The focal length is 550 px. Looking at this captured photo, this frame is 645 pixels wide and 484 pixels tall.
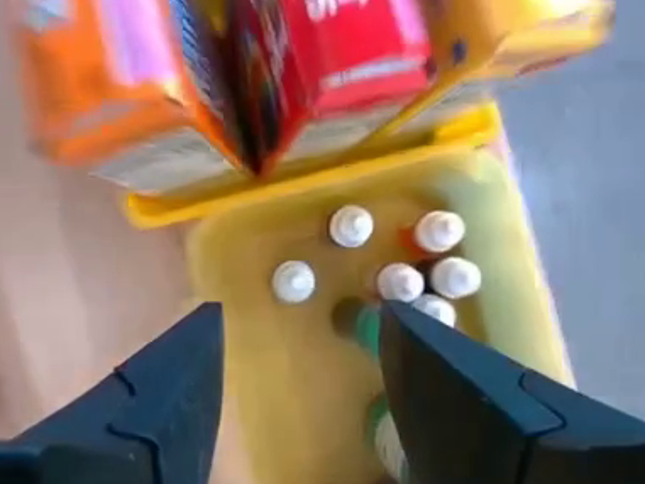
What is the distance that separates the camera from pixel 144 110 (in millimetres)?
131

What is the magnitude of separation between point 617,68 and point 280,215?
1104 mm

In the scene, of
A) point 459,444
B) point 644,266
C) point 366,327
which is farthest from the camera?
point 644,266

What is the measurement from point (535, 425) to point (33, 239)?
24.9 cm

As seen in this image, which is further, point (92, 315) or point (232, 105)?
point (92, 315)

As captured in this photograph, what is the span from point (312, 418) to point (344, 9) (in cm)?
19.1

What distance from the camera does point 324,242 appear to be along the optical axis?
10.74 inches

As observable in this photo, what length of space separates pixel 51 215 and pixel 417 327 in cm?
21.8

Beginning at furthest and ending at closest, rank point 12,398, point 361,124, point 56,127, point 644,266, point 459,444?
point 644,266 → point 12,398 → point 361,124 → point 56,127 → point 459,444

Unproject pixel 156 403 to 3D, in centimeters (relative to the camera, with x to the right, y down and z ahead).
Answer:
(-2.0, 1.9, 6.4)

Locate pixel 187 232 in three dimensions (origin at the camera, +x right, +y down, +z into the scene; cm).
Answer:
(-6.6, -0.5, 26.3)

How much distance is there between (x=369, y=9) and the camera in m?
0.149

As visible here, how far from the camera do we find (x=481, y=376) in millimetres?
77

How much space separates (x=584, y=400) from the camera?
72 millimetres

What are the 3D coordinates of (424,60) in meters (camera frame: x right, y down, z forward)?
(0.027, -0.050, 0.155)

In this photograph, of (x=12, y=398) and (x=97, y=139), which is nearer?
(x=97, y=139)

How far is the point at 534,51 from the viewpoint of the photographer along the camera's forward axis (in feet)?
0.527

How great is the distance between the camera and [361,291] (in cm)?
27.4

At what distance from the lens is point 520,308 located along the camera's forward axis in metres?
0.230

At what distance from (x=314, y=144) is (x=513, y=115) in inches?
38.30

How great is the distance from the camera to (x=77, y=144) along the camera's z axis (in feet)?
0.438

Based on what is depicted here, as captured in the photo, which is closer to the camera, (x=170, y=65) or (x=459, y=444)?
(x=459, y=444)

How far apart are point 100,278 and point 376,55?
17.5 cm
